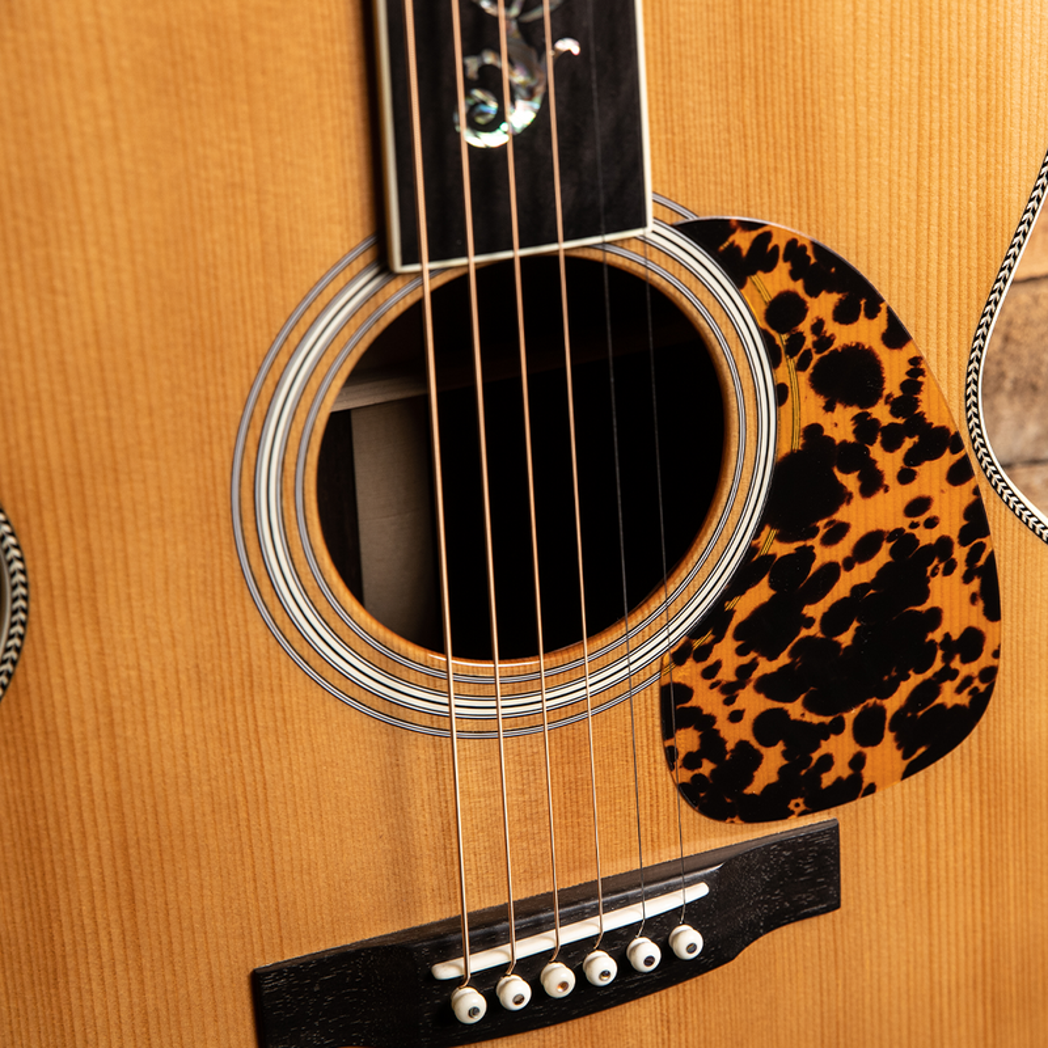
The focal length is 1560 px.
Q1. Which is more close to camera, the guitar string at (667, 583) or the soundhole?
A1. The guitar string

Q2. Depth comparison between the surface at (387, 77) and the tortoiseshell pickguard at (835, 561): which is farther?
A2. The tortoiseshell pickguard at (835, 561)

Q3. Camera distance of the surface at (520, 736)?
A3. 32.2 cm

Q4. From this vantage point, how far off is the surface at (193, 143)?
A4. 28.5 cm

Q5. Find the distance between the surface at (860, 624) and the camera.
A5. 34.7 cm

